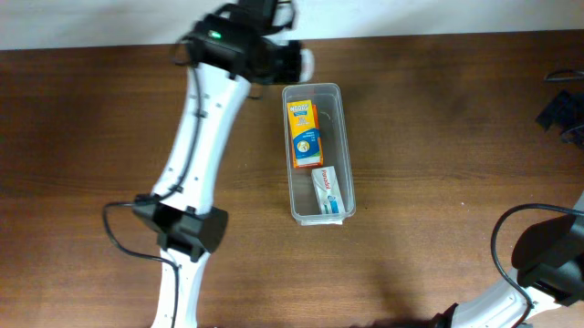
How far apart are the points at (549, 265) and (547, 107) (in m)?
0.335
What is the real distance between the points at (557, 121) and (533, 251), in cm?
29.0
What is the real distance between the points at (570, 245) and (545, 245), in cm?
2.7
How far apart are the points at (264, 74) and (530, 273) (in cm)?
45.1
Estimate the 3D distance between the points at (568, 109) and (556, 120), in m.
0.026
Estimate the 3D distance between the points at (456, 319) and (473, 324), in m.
0.039
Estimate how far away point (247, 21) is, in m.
0.550
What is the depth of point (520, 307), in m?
0.561
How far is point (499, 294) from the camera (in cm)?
58.0
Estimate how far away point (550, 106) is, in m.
0.706
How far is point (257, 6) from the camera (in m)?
0.549
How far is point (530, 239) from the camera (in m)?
0.520
